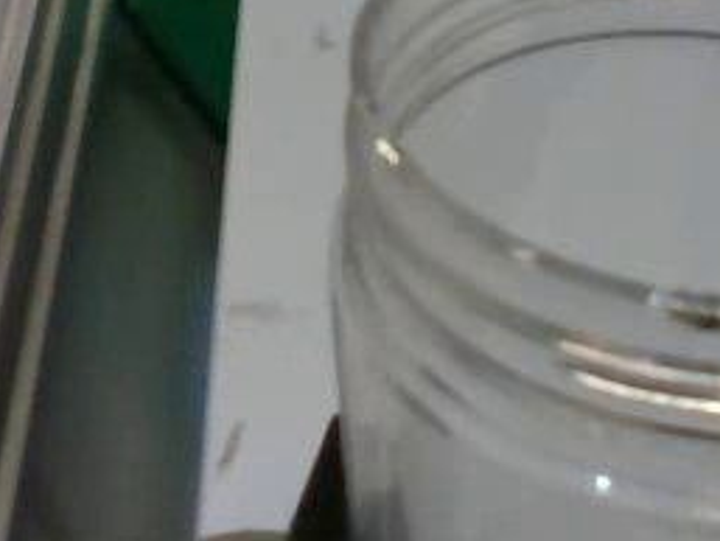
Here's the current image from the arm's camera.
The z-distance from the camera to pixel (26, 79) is 74.5 cm.
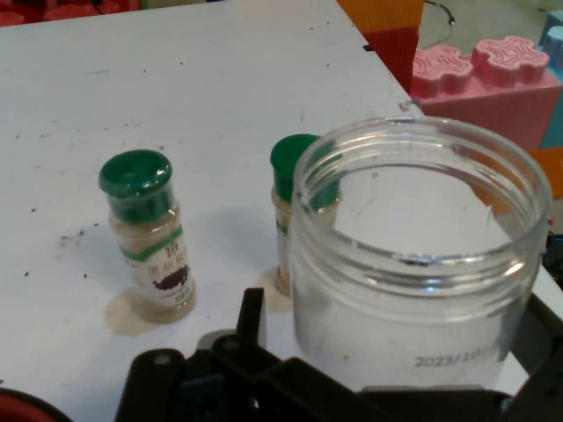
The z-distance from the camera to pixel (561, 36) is 107.8 cm.
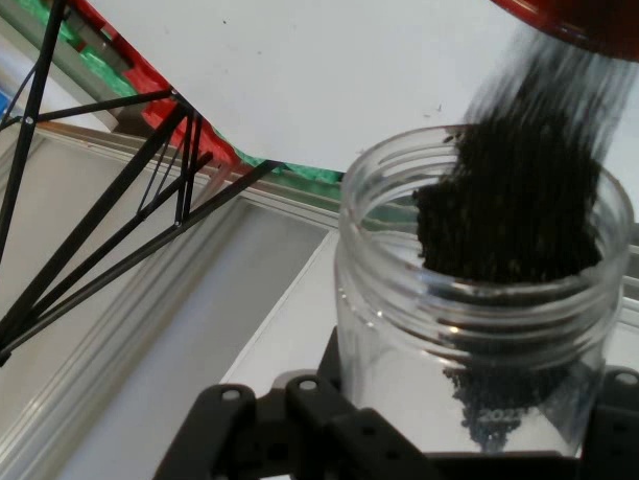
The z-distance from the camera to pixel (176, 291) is 109.0 cm.
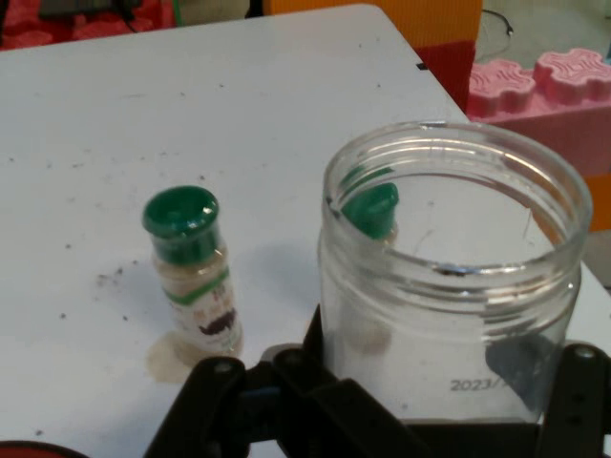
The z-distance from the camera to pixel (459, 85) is 89.1 cm.
